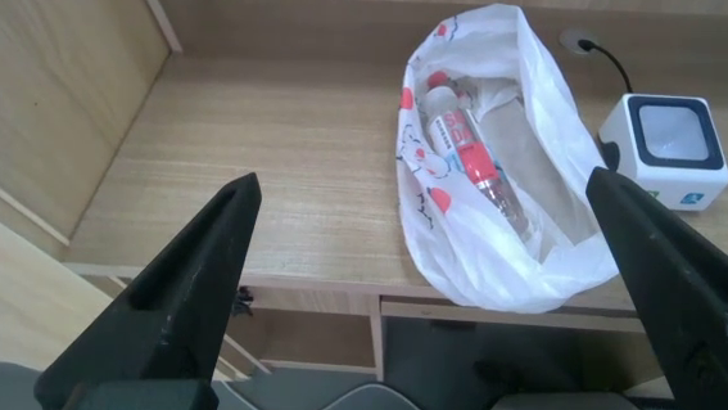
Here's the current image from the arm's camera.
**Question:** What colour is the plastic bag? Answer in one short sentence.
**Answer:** The bag is mostly white with some red and blue printing.

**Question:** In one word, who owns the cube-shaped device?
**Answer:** Unknown

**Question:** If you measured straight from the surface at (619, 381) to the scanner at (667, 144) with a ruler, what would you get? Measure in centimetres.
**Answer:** 59.8 centimetres

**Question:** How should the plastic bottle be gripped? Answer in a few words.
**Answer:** Gently, to avoid crushing it

